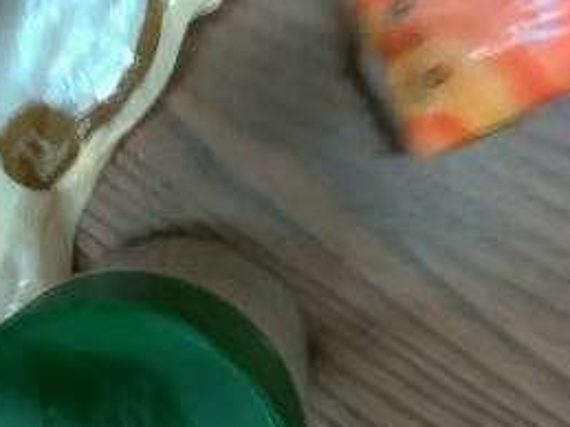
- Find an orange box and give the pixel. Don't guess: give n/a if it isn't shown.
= 544,1
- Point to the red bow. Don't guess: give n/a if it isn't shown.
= n/a
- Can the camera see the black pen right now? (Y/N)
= N.
